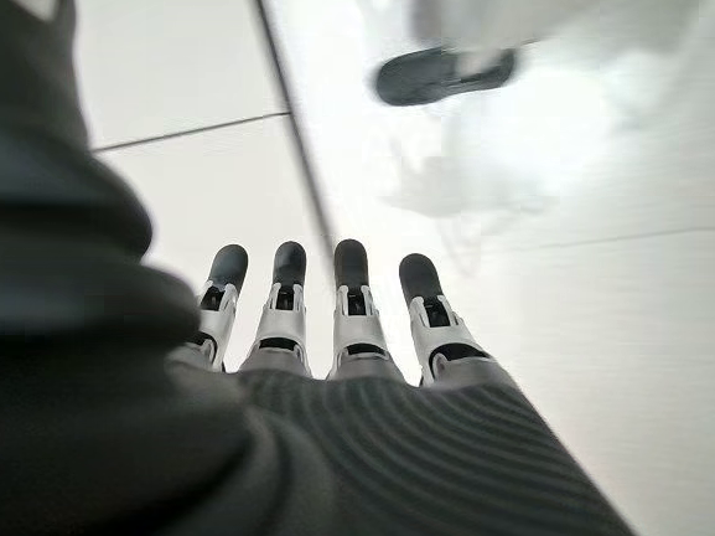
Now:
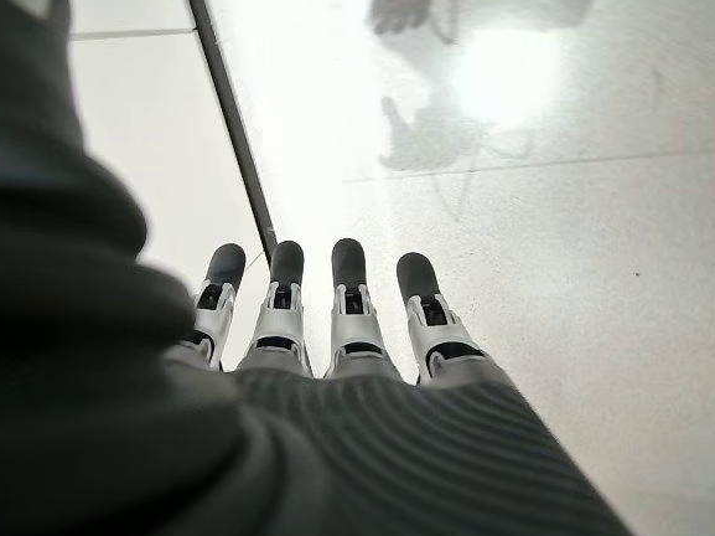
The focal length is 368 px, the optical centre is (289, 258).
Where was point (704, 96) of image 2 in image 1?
out of view
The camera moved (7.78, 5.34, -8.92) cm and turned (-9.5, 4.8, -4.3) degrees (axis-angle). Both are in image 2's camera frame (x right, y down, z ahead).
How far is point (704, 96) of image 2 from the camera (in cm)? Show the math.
In image 1: out of view, so can't triangulate
Estimated depth: about 38.5 cm
